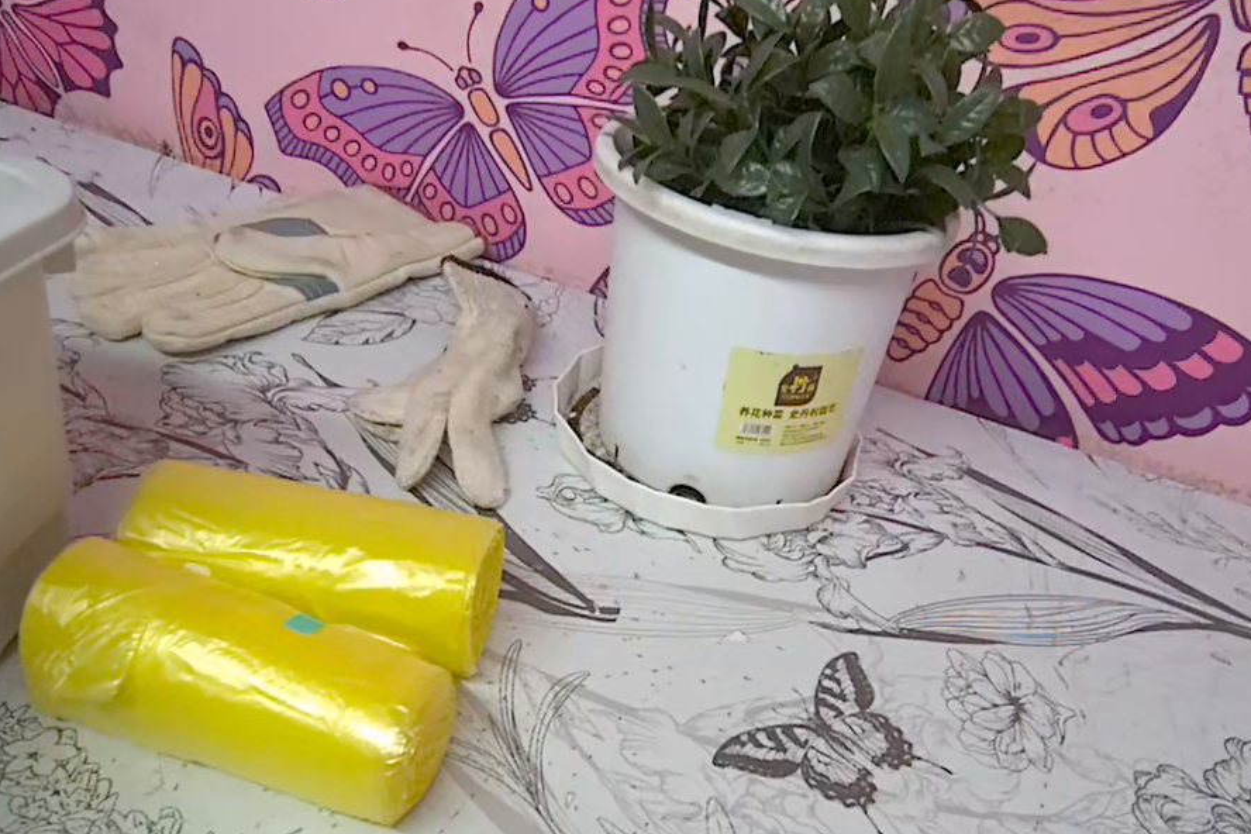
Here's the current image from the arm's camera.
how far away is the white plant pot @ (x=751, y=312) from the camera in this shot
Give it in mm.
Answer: 399 mm
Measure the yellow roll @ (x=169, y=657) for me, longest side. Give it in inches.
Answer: 5.4 in
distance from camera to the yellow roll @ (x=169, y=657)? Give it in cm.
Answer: 29.3 cm
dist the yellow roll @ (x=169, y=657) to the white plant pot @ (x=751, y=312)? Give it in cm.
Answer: 25.1 cm
